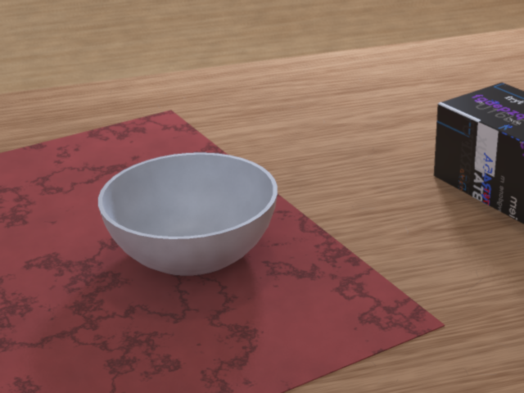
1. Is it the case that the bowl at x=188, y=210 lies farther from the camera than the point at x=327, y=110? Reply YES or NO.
NO
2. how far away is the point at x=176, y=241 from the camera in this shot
0.629 m.
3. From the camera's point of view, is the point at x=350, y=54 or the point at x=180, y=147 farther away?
The more distant is the point at x=350, y=54.
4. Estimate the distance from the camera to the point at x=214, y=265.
It's 0.656 m away.
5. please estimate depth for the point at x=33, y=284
I'd estimate 0.681 m.
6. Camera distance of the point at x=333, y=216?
Roughly 0.753 m from the viewpoint.
